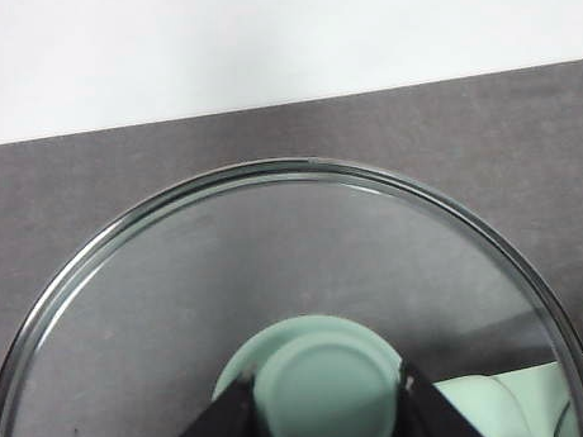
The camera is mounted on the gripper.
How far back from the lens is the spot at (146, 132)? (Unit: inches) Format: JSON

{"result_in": 22.3}

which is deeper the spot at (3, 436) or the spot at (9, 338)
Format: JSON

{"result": "spot at (9, 338)"}

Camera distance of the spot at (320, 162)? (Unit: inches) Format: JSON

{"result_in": 6.6}

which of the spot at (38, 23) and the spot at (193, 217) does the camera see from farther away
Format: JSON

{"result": "spot at (38, 23)"}

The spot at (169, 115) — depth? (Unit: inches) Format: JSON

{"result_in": 22.5}

